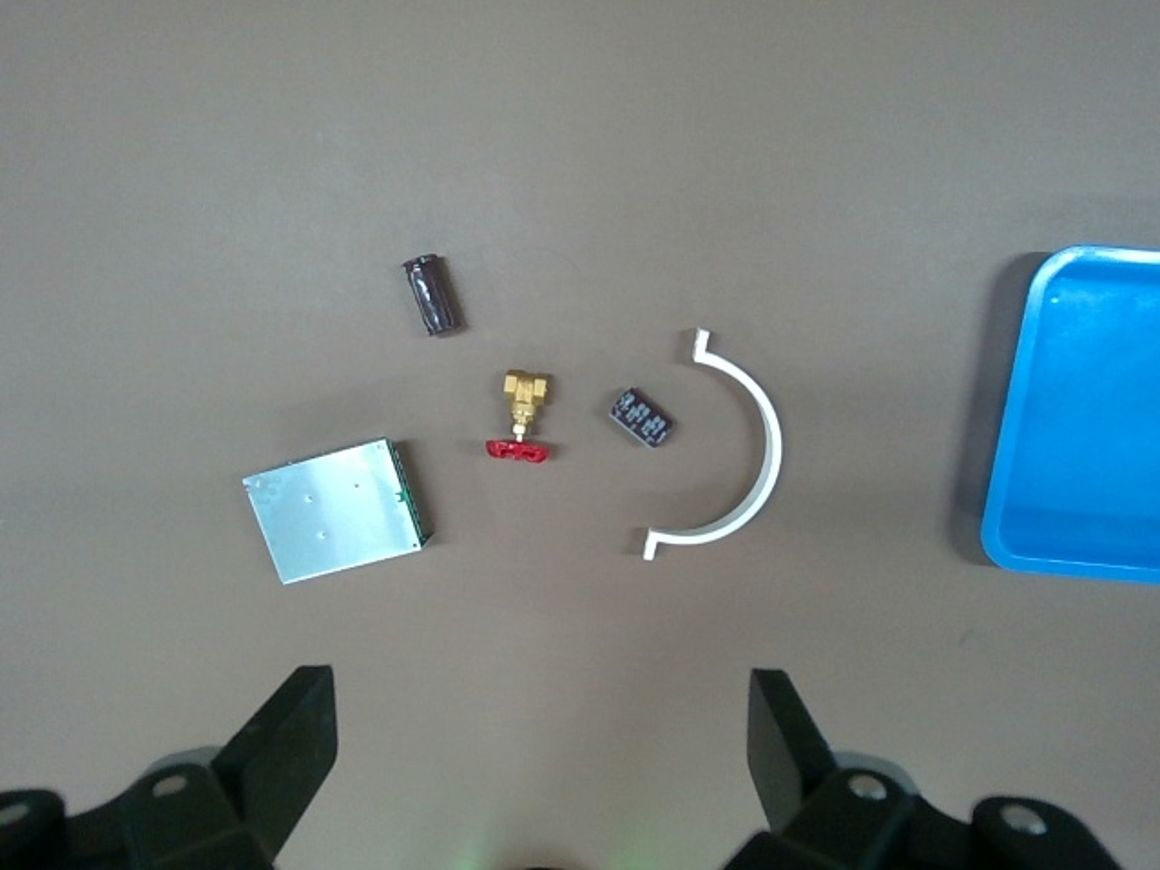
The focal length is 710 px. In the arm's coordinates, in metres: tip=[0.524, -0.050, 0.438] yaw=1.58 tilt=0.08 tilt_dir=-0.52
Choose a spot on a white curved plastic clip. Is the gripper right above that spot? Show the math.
White curved plastic clip: pixel (722, 526)
Going straight down, the gripper lands at: (595, 434)
Error right in the image ≈ 0.105 m
Error up in the image ≈ -0.077 m
Image right, in the arm's axes = (cos(yaw), sin(yaw)) = (cos(1.58), sin(1.58)) = (-0.009, 1.000)
Image up, in the arm's axes = (-sin(yaw), cos(yaw)) = (-1.000, -0.009)
Move = error right × image right + error up × image up = 0.105 × (-0.009, 1.000) + (-0.077) × (-1.000, -0.009) = (0.076, 0.106) m
New position = tip + move = (0.524, -0.050) + (0.076, 0.106) = (0.600, 0.056) m
Distance to move = √(0.076² + 0.106²) = 0.130 m
Lined up (within 0.02 m)? 0.130 ≥ 0.02, so no
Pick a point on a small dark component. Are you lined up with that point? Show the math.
Small dark component: pixel (635, 408)
Going straight down, the gripper lands at: (595, 434)
Error right in the image ≈ 0.033 m
Error up in the image ≈ 0.024 m
Image right, in the arm's axes = (cos(yaw), sin(yaw)) = (cos(1.58), sin(1.58)) = (-0.009, 1.000)
Image up, in the arm's axes = (-sin(yaw), cos(yaw)) = (-1.000, -0.009)
Move = error right × image right + error up × image up = 0.033 × (-0.009, 1.000) + 0.024 × (-1.000, -0.009) = (-0.024, 0.033) m
New position = tip + move = (0.524, -0.050) + (-0.024, 0.033) = (0.500, -0.017) m
Distance to move = √((-0.024)² + 0.033²) = 0.041 m
Lined up (within 0.02 m)? 0.041 ≥ 0.02, so no
